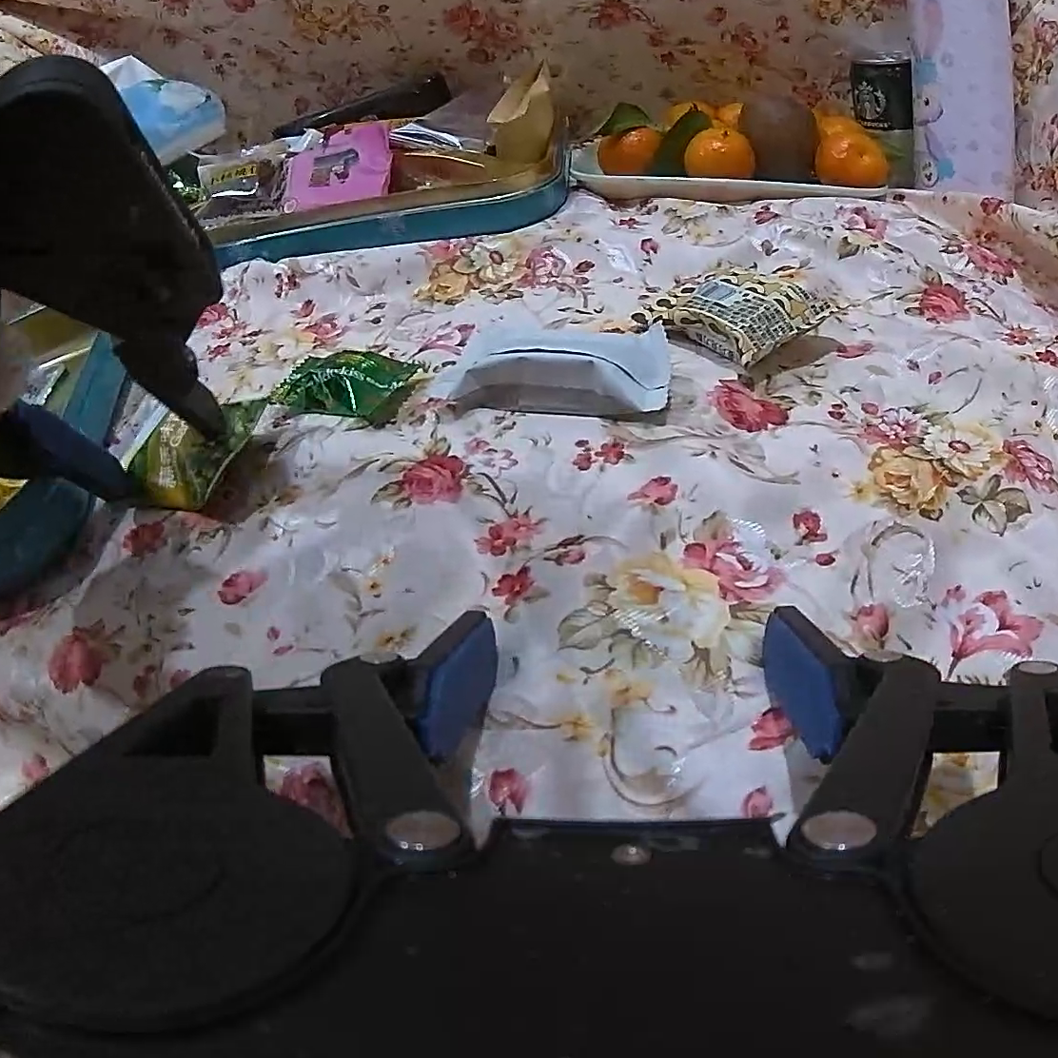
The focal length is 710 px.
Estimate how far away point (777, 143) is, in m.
0.376
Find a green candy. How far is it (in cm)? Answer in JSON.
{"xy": [350, 382], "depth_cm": 23.7}
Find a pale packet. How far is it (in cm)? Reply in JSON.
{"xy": [546, 368], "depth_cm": 22.5}
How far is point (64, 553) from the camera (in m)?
0.192
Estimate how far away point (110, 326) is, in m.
0.144
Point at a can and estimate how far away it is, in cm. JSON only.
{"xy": [879, 76], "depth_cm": 38.3}
